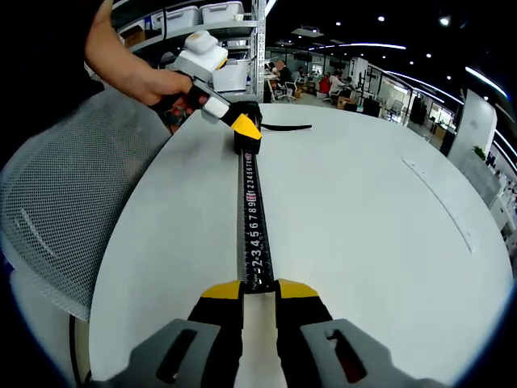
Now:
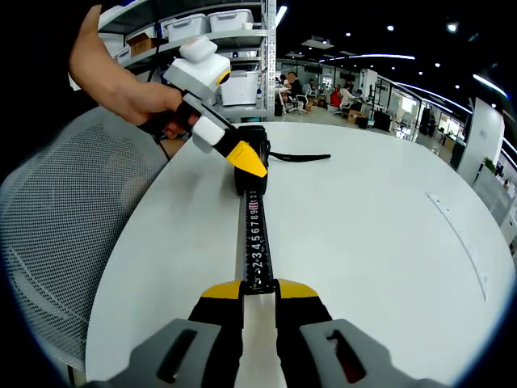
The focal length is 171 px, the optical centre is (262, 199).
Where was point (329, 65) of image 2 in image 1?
[319, 53]
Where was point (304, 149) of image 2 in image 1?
[289, 124]
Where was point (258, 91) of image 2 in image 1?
[248, 79]
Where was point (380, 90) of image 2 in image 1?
[371, 78]
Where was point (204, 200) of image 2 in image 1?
[207, 159]
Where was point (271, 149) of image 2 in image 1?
[263, 122]
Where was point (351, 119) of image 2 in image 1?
[340, 105]
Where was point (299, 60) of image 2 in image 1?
[288, 48]
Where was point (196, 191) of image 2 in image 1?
[200, 154]
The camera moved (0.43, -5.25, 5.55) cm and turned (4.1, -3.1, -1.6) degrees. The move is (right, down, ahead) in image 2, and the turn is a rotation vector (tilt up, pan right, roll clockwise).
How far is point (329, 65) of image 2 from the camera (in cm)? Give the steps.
Match in image 1: (319, 53)
Lens distortion: too large to triangulate
Estimated depth ~ 414.3 cm
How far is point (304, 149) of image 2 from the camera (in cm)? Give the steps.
Match in image 1: (289, 124)
Lens distortion: too large to triangulate
Estimated depth ~ 37.9 cm
